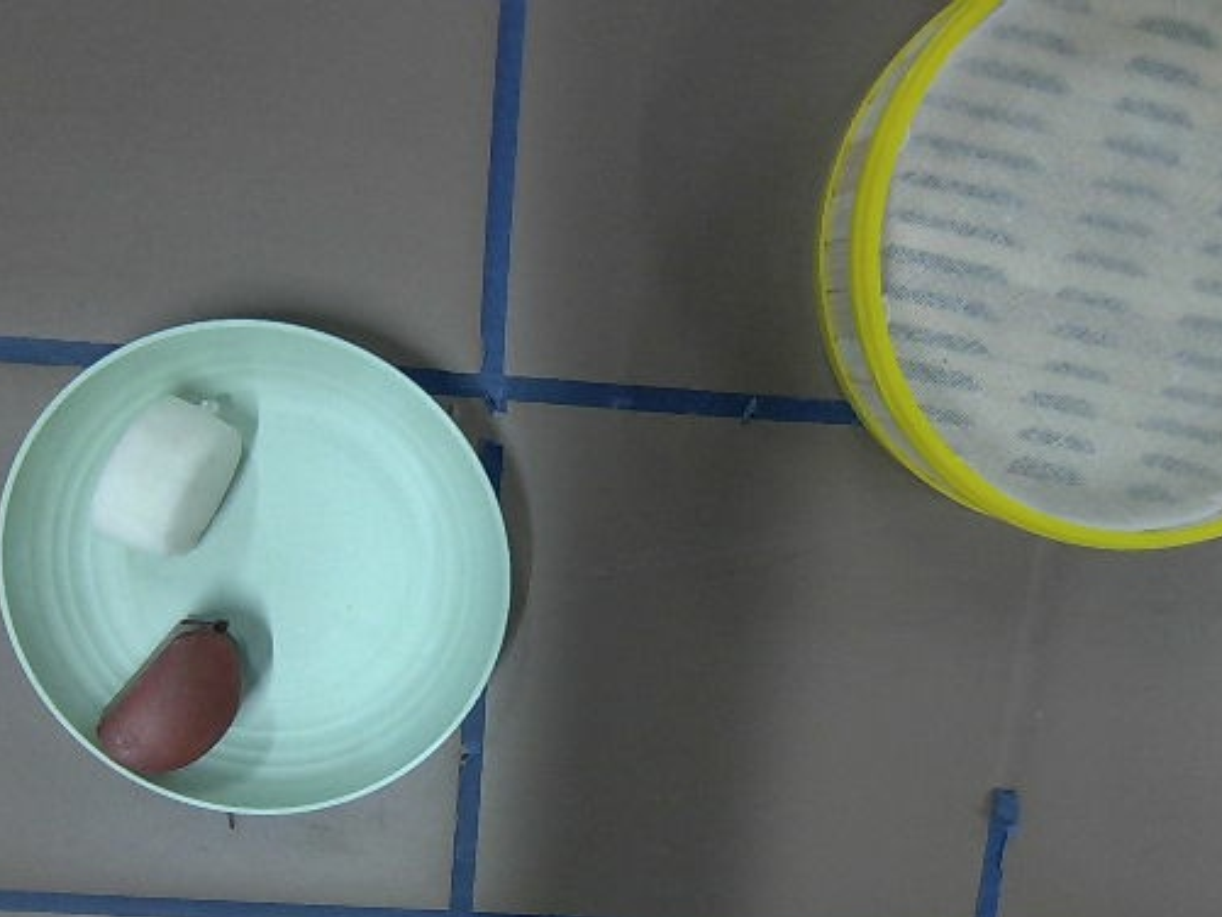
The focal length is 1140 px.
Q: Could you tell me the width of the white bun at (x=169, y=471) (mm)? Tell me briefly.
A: Maybe 44 mm.
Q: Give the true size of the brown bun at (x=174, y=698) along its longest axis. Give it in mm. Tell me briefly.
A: About 61 mm, I think.
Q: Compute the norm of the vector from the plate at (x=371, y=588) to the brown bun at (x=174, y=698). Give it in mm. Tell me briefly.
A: Roughly 88 mm.
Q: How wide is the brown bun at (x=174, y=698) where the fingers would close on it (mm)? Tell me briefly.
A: About 39 mm, judging by the image.
